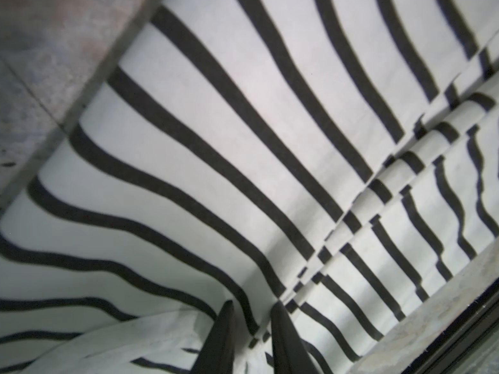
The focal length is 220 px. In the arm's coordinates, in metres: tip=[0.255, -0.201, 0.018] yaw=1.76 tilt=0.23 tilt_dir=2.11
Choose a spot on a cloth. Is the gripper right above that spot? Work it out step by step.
Cloth: at (215, 169)
Where the gripper would land: (250, 311)
Error right in the picture ≈ -0.011 m
Error up in the picture ≈ 0.059 m
Picture right, in the arm's axes = (cos(yaw), sin(yaw)) = (cos(1.76), sin(1.76)) = (-0.188, 0.982)
Picture up, in the arm's axes = (-sin(yaw), cos(yaw)) = (-0.982, -0.188)
Move = error right * picture right + error up * picture up = -0.011 * (-0.188, 0.982) + 0.059 * (-0.982, -0.188) = (-0.056, -0.022) m
New position = tip + move = (0.255, -0.201) + (-0.056, -0.022) = (0.199, -0.223) m
Length of the move = sqrt((-0.056)^2 + (-0.022)^2) = 0.060 m
Lined up (within 0.02 m)? 0.060 >= 0.02, so no
